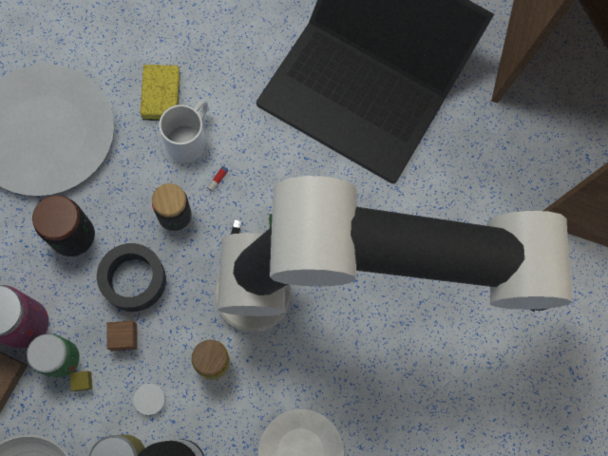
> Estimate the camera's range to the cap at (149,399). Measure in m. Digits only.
1.23
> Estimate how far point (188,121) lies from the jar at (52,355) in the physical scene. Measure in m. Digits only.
0.48
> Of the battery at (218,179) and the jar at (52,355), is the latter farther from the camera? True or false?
False.
